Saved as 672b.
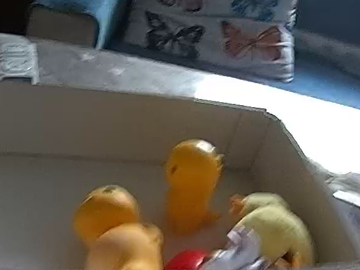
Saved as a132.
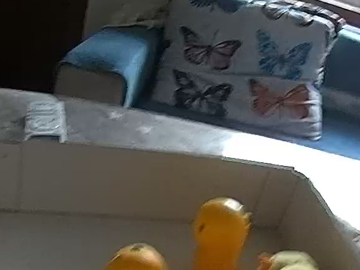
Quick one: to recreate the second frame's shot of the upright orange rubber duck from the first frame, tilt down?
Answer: no
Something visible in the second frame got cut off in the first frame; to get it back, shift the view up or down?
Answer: up
